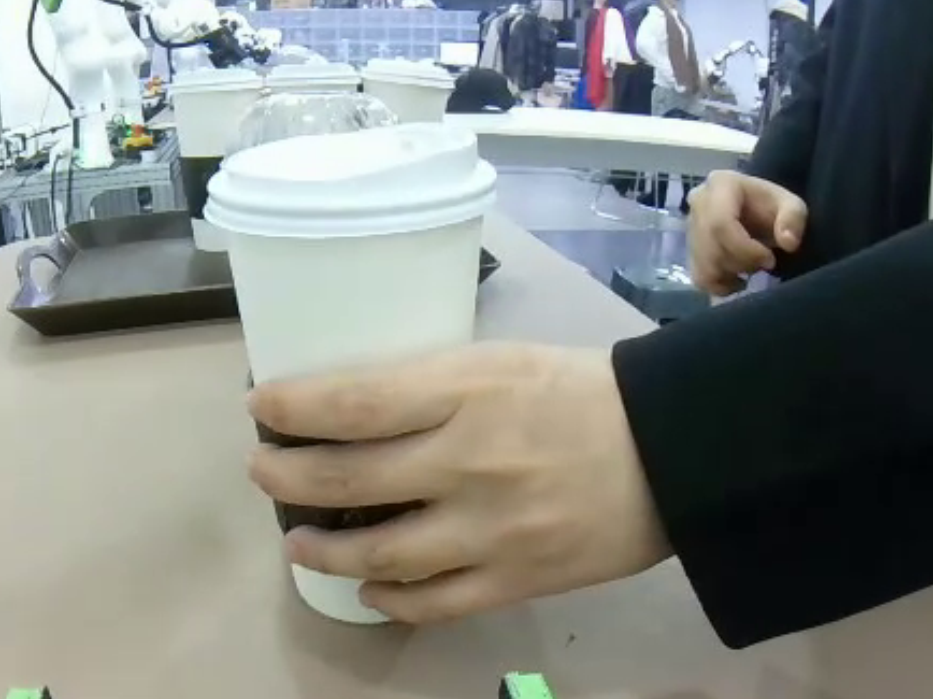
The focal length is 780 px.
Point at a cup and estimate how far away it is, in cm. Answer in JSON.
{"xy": [351, 229], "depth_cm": 20.0}
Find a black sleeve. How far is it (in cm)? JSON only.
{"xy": [839, 426], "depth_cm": 19.3}
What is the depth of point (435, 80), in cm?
64.9
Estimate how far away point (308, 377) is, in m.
0.23
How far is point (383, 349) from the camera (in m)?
0.23
